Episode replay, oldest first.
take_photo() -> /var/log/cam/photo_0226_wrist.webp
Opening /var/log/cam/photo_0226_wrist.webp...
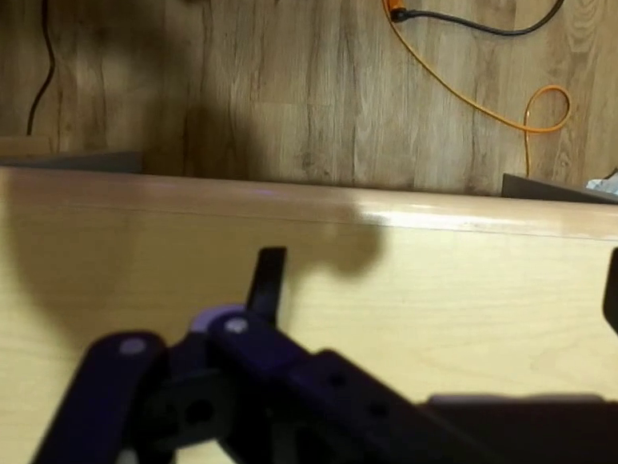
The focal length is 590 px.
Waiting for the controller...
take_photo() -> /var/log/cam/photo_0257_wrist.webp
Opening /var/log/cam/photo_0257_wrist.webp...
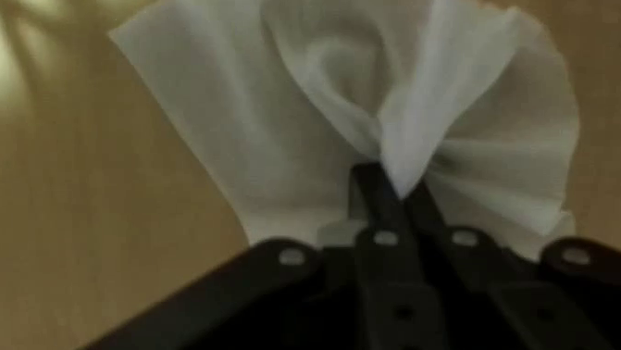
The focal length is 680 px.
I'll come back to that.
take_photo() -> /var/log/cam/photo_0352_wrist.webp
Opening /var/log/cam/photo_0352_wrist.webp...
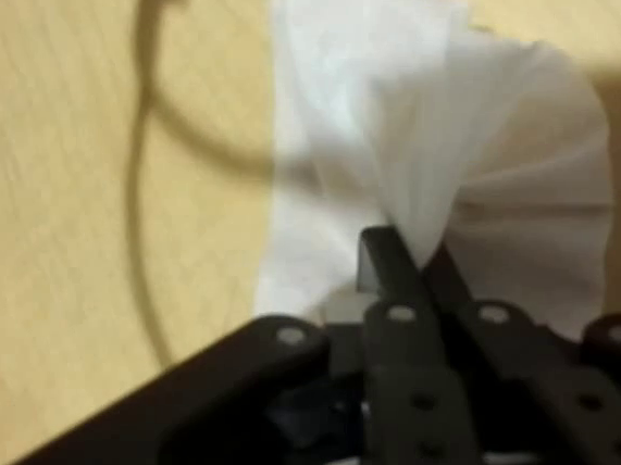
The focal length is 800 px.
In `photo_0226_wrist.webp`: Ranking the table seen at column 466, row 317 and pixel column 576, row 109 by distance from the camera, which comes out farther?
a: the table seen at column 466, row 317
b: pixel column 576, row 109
b
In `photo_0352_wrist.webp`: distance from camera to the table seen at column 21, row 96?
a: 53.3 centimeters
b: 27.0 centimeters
b
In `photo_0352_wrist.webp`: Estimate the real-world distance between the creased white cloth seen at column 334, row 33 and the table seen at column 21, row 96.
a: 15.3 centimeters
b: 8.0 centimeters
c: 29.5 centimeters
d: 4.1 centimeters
a
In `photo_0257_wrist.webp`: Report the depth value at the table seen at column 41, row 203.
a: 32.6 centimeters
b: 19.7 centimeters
b
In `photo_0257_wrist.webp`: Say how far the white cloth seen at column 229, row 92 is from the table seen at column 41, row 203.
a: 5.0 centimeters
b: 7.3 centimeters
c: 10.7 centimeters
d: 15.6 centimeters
b
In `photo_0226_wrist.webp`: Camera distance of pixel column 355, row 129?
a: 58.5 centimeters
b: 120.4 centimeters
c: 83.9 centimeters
b
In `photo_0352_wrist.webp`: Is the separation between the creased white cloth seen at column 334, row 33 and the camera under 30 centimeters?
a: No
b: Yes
b
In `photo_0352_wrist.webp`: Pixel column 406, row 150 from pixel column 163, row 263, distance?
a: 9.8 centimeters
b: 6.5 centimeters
a
